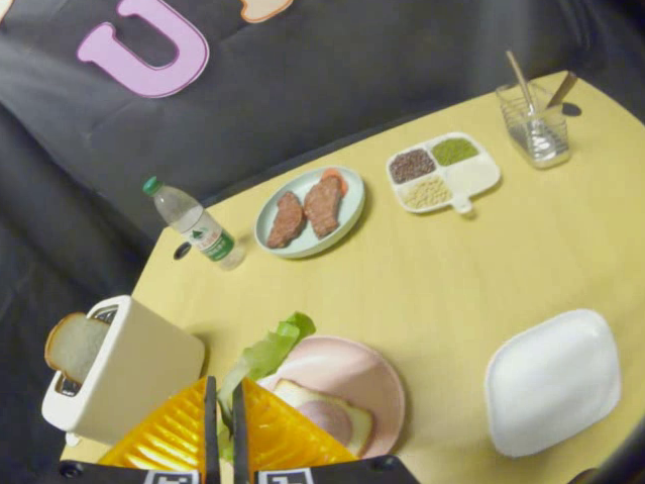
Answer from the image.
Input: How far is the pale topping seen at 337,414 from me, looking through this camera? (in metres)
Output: 0.284
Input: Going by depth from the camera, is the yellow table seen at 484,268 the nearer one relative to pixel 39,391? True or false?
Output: True
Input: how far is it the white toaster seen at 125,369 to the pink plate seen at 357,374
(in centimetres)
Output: 26.0
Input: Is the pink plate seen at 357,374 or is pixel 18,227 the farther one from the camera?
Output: pixel 18,227
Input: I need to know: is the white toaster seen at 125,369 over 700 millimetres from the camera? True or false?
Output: False
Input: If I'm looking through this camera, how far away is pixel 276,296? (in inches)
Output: 18.8
